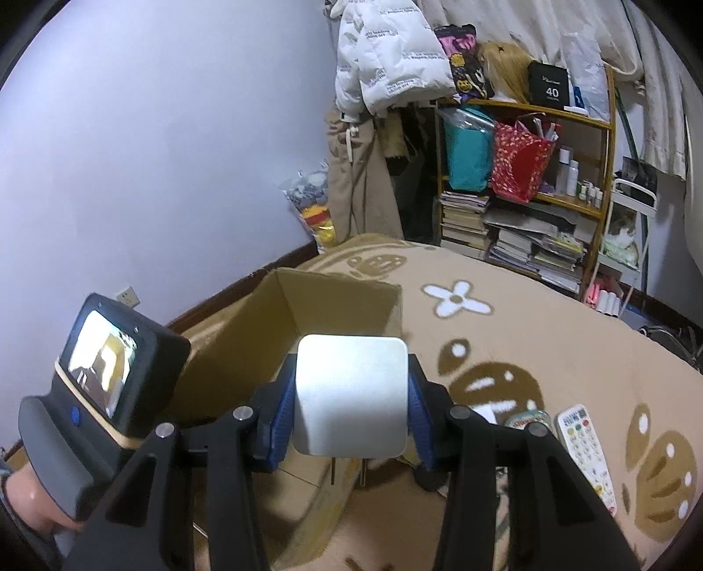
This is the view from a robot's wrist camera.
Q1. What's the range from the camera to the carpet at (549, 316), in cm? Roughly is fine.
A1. Roughly 32 cm

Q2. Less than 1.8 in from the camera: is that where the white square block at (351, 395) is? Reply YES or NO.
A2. NO

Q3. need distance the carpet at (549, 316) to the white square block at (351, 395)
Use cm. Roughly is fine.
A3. Roughly 36 cm

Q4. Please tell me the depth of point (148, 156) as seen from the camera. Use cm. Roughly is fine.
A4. Roughly 72 cm

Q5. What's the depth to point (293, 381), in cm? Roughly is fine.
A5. Roughly 10 cm

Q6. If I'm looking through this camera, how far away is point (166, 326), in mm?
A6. Roughly 1011 mm

